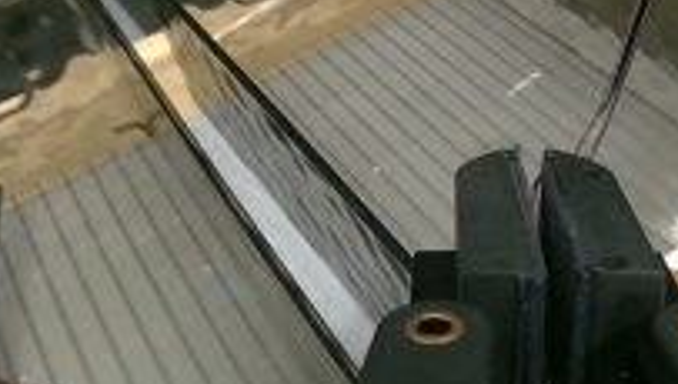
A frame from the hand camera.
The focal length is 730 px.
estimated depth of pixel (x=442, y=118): 31 centimetres
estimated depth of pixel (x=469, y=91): 32 centimetres
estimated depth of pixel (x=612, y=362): 8 centimetres
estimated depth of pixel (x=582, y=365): 8 centimetres
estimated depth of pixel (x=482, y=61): 33 centimetres
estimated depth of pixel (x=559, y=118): 30 centimetres
